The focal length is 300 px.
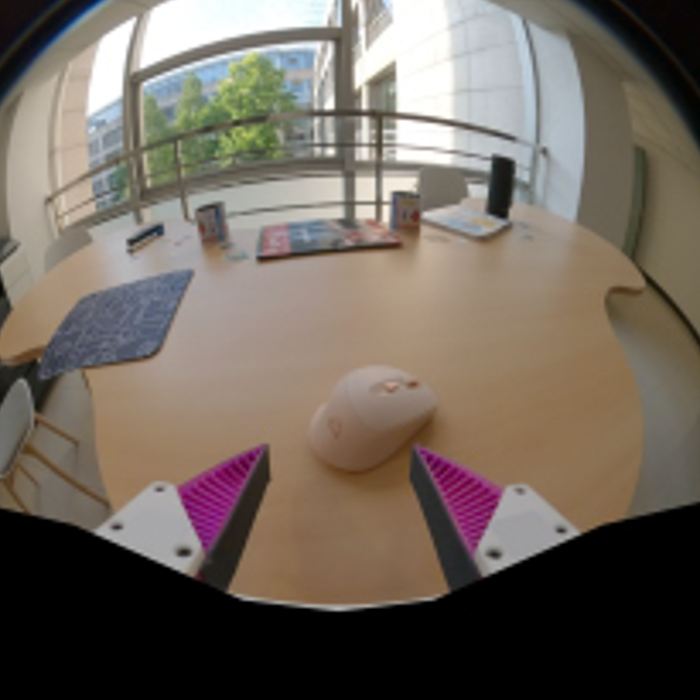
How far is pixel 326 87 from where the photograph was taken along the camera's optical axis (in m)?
1.346

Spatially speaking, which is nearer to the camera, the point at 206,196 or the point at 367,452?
the point at 367,452

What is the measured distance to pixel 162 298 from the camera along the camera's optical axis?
0.408m

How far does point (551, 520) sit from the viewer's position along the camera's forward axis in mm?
71

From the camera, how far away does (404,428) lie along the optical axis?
221 mm

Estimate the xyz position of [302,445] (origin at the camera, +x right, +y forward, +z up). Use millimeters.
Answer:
(-38, 233, -78)

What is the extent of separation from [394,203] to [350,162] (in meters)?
1.396

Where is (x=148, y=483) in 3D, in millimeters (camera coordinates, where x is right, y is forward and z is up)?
(-168, 190, -115)

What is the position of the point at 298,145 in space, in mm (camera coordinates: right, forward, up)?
(-318, 1575, 1317)

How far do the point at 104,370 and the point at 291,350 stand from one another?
258mm

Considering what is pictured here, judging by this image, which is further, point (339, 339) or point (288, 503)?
point (339, 339)

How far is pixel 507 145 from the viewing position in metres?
1.659

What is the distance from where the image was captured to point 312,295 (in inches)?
16.06

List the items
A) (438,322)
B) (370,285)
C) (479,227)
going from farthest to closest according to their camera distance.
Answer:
(479,227), (370,285), (438,322)

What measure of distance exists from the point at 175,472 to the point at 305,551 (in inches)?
4.91

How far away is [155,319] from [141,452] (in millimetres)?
228

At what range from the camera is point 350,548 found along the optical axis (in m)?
0.169

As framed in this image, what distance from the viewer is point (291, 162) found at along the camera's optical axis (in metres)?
1.644

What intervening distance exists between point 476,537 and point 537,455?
0.191m

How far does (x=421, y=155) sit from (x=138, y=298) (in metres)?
1.983

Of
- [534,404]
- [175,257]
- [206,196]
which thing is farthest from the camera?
[206,196]

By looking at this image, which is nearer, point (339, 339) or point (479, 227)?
point (339, 339)

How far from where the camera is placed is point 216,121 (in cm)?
135.3
